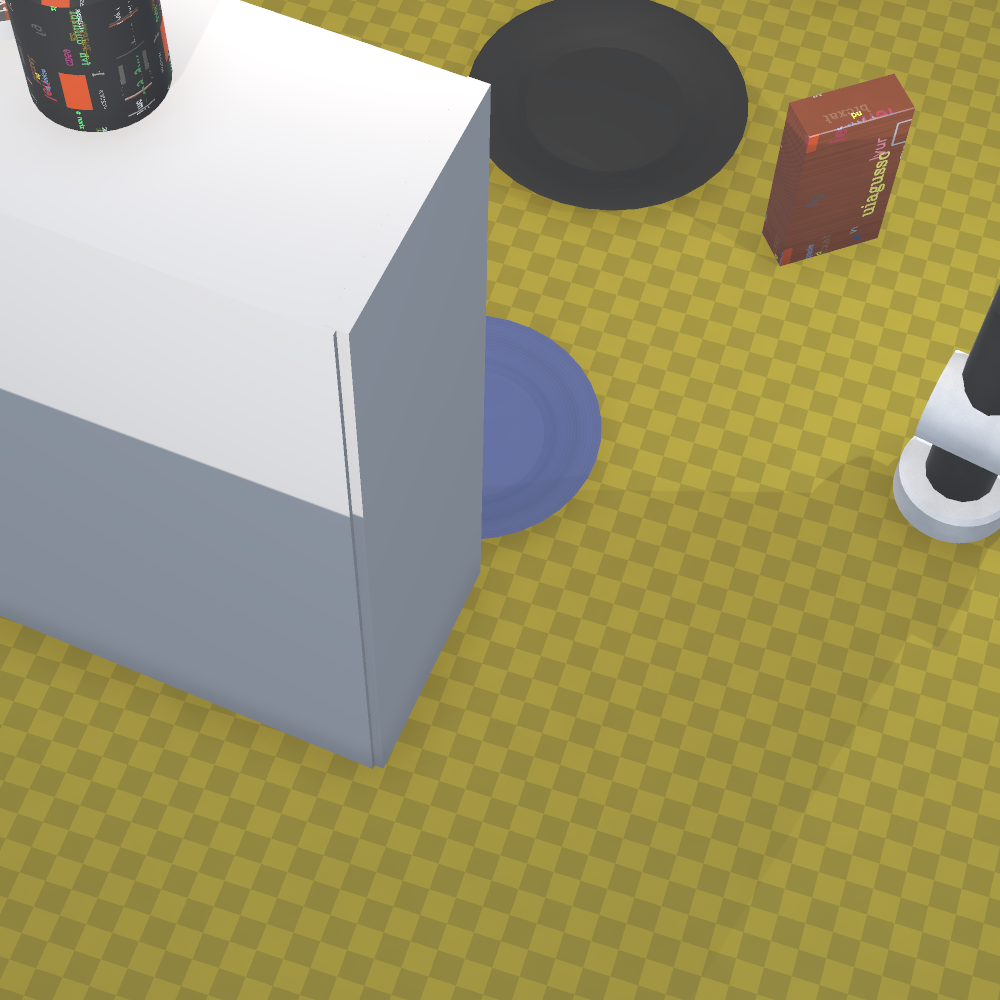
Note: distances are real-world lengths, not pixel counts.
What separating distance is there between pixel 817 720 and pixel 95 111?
0.759 meters

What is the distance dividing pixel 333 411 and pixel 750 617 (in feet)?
1.938

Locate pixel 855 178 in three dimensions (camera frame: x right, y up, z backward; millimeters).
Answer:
(296, 267, -1699)

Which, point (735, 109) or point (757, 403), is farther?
point (735, 109)

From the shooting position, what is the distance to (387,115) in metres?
1.114

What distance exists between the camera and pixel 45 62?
3.462 ft

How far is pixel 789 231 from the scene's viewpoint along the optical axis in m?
1.732

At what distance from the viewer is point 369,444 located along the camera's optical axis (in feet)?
3.796

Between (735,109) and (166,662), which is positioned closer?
(166,662)

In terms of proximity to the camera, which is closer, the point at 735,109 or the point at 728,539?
the point at 728,539

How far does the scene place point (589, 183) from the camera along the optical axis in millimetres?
1804

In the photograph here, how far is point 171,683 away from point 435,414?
15.66 inches

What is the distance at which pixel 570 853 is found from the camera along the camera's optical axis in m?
1.502

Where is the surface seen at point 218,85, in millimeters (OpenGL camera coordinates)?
(-155, 228, -1122)

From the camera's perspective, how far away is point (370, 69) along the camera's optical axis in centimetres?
113.0

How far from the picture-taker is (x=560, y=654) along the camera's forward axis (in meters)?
1.583

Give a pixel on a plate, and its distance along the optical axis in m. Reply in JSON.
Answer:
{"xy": [611, 102], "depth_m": 1.859}

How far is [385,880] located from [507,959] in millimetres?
106
